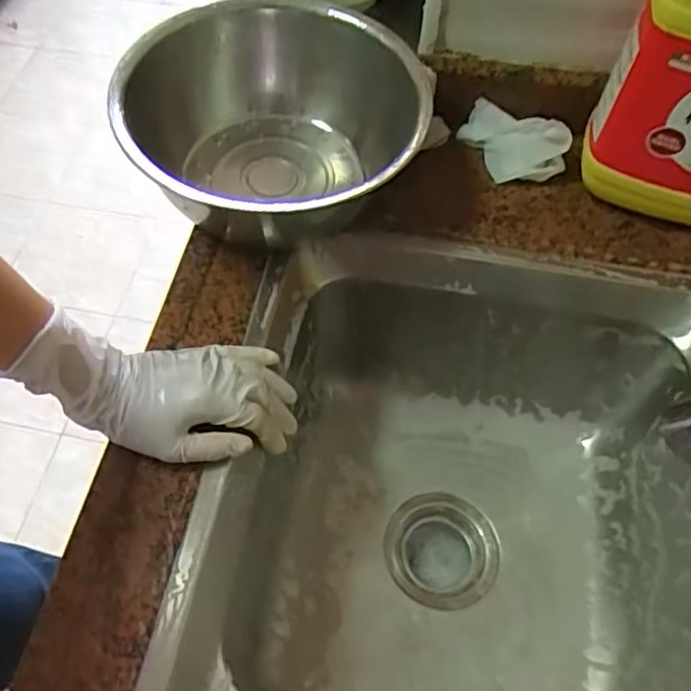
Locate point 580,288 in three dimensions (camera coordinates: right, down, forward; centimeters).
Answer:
(20.2, -4.9, 59.2)

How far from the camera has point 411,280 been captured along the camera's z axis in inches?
24.02

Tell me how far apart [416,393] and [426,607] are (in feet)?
0.712

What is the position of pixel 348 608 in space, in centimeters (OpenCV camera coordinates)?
(0.2, 24.4, 63.0)

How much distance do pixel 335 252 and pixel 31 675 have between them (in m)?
0.403

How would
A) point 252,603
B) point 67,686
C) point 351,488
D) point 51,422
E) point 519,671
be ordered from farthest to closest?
1. point 51,422
2. point 351,488
3. point 519,671
4. point 252,603
5. point 67,686

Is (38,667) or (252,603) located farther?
(252,603)

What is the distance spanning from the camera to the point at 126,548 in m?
0.454

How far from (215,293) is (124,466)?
0.167m

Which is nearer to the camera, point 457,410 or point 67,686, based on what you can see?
point 67,686

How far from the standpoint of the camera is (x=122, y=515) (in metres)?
0.463

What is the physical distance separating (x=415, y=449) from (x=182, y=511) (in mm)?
316

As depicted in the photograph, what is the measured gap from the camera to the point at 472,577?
66.1cm

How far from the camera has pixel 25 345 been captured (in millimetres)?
410

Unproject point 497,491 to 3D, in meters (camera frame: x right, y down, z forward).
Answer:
(0.155, 0.149, 0.704)

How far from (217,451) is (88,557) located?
0.111m

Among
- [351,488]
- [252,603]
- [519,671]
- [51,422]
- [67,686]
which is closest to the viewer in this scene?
[67,686]

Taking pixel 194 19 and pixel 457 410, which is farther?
pixel 457 410

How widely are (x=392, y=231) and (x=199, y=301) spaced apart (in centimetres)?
18.5

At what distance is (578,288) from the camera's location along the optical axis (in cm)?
59.1

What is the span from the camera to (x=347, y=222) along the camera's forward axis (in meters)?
0.595

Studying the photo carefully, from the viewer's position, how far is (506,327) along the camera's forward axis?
64.7 cm

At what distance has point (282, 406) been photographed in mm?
523
